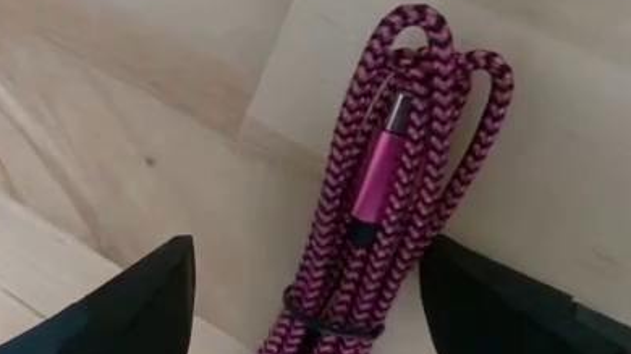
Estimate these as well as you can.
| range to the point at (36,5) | 11.9 cm. |
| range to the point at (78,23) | 11.7 cm. |
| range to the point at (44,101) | 12.4 cm. |
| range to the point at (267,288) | 12.1 cm. |
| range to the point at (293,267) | 11.8 cm. |
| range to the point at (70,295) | 13.6 cm. |
